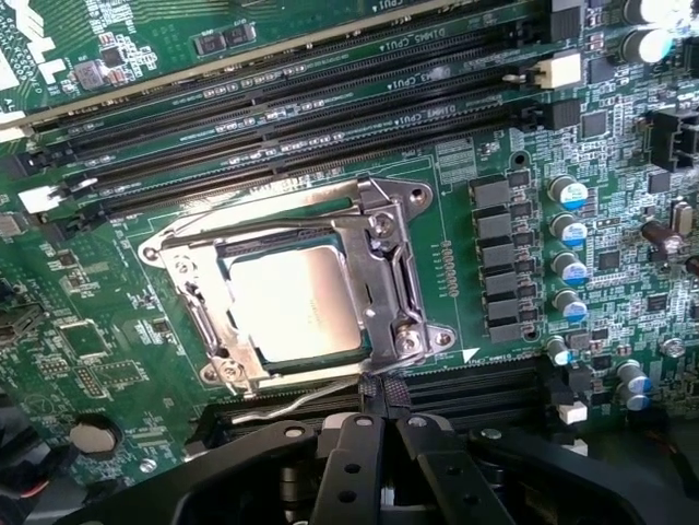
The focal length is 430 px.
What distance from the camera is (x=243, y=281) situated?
0.479ft

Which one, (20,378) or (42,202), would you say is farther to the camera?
(20,378)

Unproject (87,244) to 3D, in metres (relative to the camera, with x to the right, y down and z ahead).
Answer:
(-0.093, -0.008, 0.151)

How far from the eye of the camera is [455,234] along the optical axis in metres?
0.142

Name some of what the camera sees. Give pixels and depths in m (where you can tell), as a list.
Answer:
- green motherboard (98, 318): 0.166 m
- thin wire lever (284, 409)

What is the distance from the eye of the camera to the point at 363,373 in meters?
0.164

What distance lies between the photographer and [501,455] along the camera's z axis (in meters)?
0.093

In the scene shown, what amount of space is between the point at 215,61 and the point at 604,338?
15.8cm

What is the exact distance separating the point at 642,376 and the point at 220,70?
173 mm

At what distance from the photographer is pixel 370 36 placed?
0.115 m

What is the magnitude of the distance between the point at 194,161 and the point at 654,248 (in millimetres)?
151

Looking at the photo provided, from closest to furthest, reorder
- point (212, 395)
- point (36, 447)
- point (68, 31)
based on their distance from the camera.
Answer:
point (68, 31) → point (212, 395) → point (36, 447)

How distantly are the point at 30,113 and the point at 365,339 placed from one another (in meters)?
0.130

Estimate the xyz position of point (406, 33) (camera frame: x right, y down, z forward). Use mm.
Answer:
(16, -63, 115)

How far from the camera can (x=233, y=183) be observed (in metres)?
0.135

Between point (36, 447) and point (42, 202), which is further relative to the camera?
point (36, 447)

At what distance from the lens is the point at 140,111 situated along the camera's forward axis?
128mm

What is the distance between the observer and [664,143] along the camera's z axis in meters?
0.118
